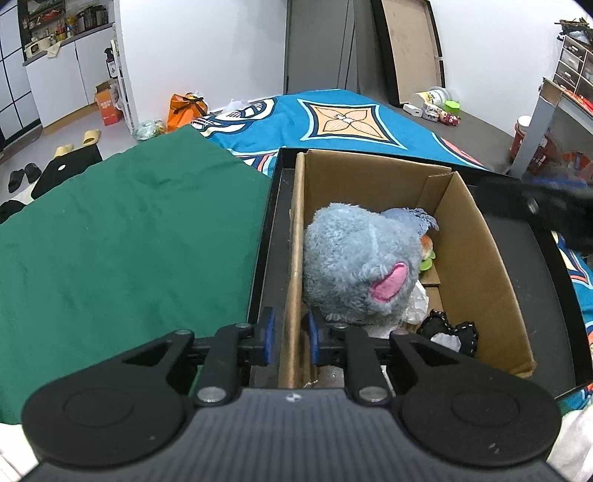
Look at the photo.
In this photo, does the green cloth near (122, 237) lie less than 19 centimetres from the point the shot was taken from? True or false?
False.

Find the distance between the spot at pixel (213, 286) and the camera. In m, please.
0.26

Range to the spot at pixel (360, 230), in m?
0.15

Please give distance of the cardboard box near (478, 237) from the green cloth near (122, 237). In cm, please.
38

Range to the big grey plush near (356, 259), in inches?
5

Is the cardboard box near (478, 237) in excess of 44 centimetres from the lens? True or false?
False.

